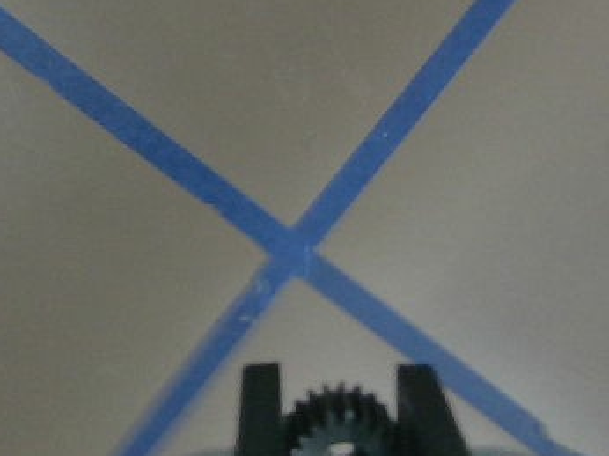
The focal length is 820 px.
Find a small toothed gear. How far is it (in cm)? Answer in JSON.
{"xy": [338, 432], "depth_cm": 13.4}
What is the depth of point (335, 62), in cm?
25.1
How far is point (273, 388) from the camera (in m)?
0.15
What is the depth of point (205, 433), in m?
0.26
